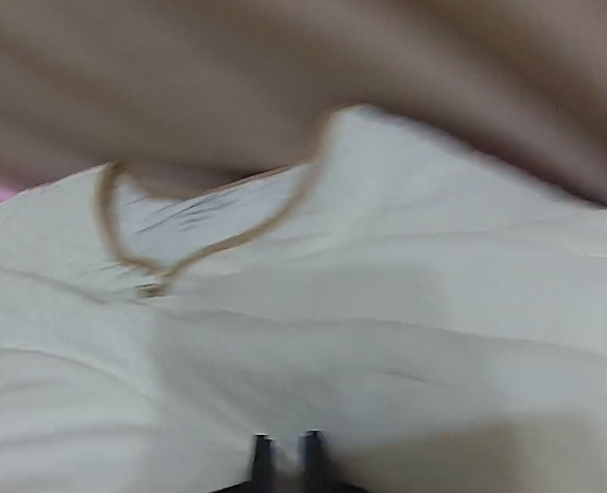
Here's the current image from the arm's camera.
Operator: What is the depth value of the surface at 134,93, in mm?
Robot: 263 millimeters.
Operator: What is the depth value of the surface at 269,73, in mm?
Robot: 240 millimeters.
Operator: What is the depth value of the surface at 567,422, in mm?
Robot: 107 millimeters.
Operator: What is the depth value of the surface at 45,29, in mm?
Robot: 232 millimeters.
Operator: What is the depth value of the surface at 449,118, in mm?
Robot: 239 millimeters.
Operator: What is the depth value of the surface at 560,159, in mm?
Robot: 237 millimeters.
